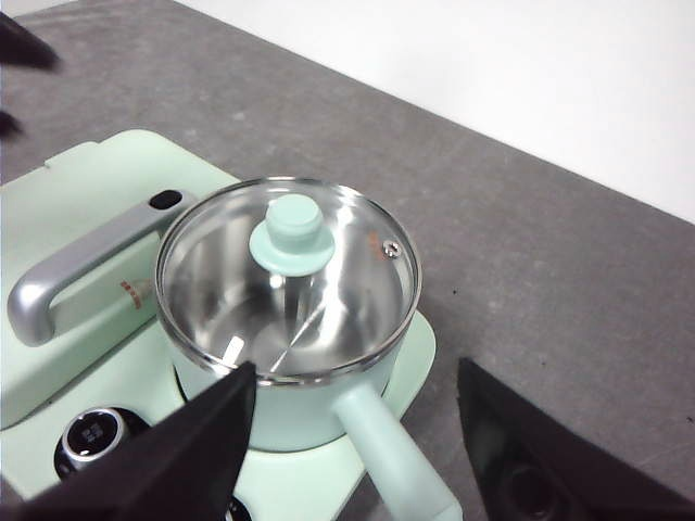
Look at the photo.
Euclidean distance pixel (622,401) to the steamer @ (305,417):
30.2 centimetres
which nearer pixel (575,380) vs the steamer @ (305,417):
The steamer @ (305,417)
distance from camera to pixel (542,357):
44.9 centimetres
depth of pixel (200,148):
60.2 centimetres
